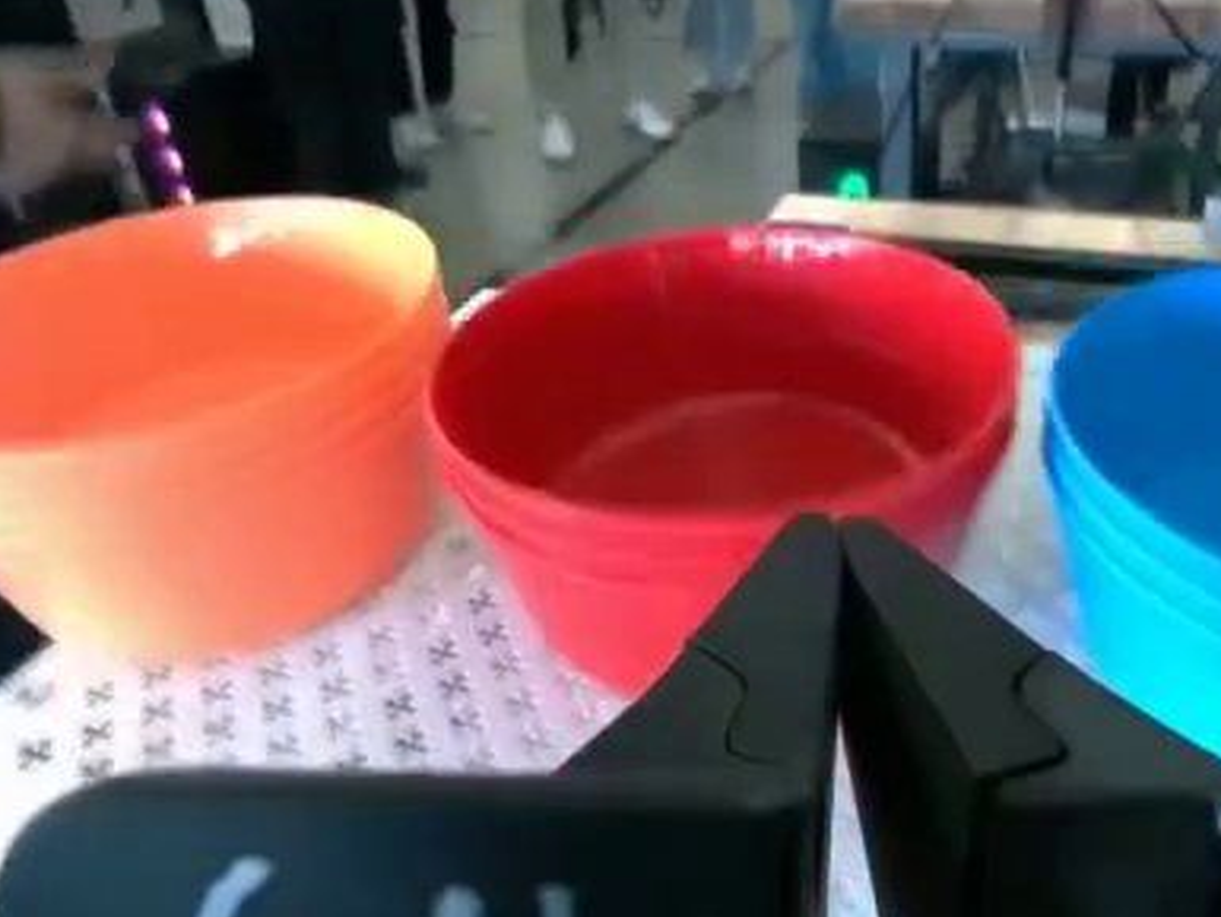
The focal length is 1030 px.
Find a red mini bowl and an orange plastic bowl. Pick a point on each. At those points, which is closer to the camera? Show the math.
Red mini bowl: at (718, 382), depth ≈ 27.9 cm
Orange plastic bowl: at (160, 547), depth ≈ 21.0 cm
Comparison: 21.0 < 27.9
Answer: orange plastic bowl
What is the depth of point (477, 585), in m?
0.243
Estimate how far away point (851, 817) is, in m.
0.184
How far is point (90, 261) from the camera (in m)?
0.266
